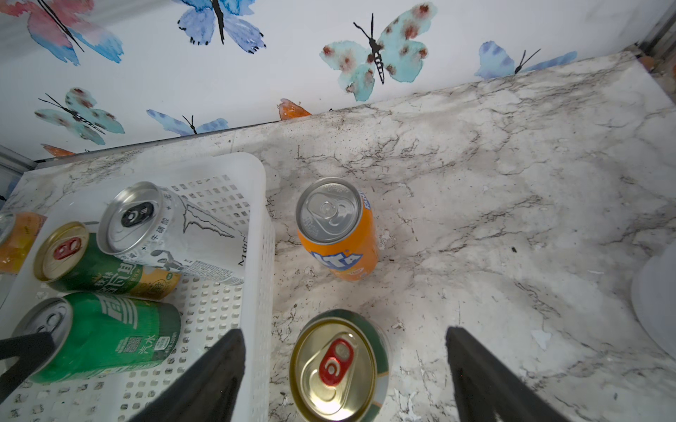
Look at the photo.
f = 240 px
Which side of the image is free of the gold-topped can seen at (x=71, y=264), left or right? right
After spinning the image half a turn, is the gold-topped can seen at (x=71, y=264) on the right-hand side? yes
